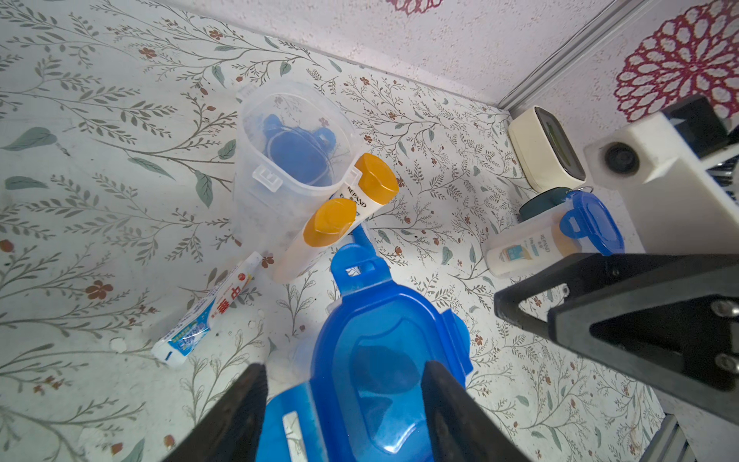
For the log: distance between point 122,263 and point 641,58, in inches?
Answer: About 36.9 in.
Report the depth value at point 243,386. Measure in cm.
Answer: About 7.9 cm.
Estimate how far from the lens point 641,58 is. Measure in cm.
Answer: About 54.5 cm.
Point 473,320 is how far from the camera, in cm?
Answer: About 35.4 cm.
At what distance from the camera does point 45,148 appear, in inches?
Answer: About 8.4 in.
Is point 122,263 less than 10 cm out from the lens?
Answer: No.
